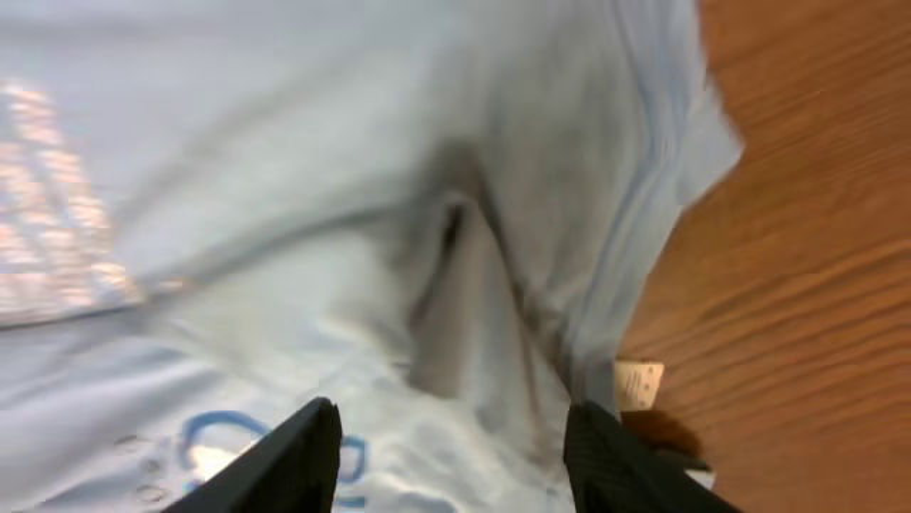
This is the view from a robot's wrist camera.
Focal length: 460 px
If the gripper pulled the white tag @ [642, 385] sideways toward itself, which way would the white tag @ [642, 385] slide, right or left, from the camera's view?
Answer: left
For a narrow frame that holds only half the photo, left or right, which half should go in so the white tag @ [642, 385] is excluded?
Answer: left
